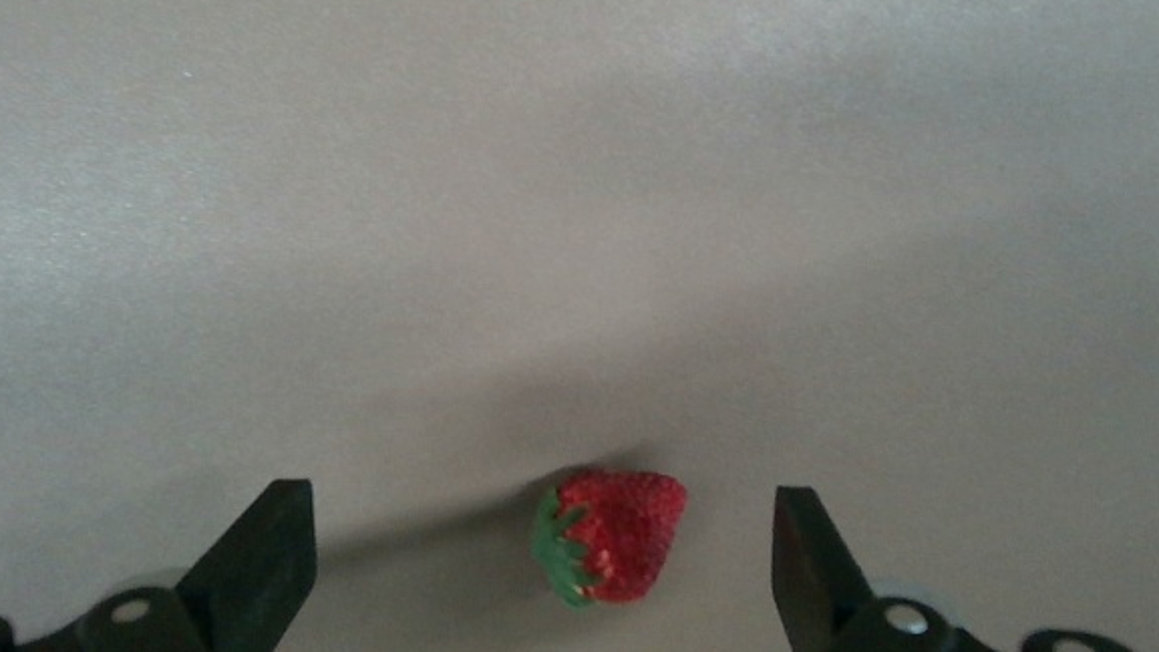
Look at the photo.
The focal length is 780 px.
* **the strawberry width estimate:** 1.3 inches
